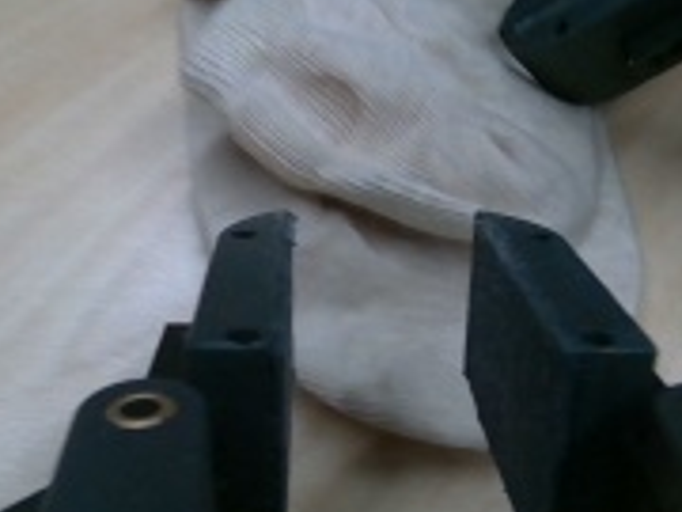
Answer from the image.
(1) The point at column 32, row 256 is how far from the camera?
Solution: 14.6 cm.
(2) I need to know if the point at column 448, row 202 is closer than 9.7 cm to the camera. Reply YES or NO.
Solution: NO.
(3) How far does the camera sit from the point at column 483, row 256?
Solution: 9.6 cm.
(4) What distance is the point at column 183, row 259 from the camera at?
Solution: 14.8 cm.
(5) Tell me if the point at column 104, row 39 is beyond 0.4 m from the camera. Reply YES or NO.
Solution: NO.
